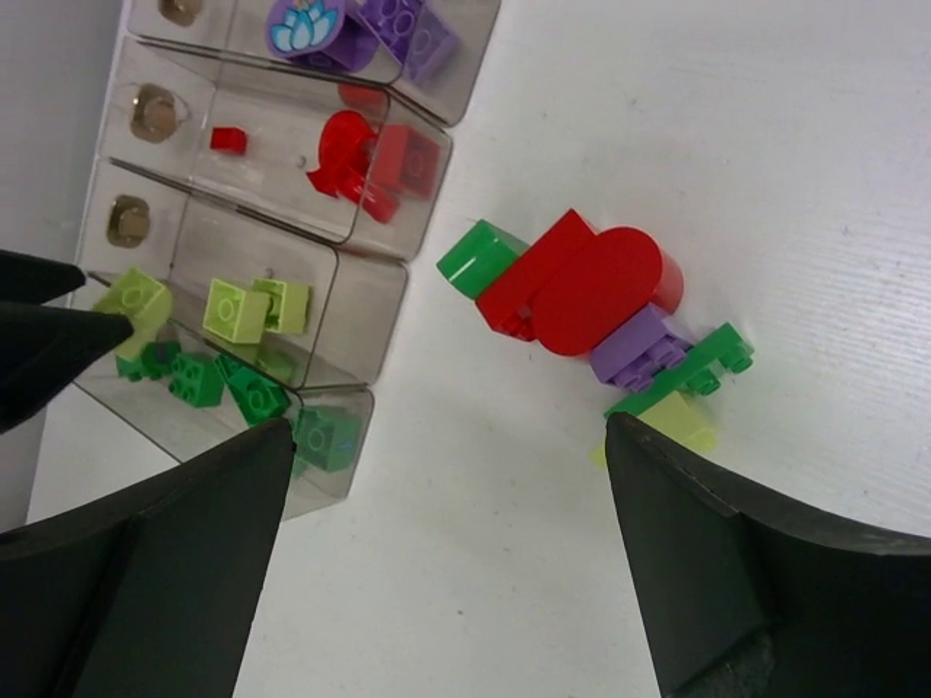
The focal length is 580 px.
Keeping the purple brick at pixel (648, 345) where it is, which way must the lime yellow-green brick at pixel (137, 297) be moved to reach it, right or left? Right.
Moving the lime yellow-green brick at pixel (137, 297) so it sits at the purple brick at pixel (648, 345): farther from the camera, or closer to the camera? Closer.
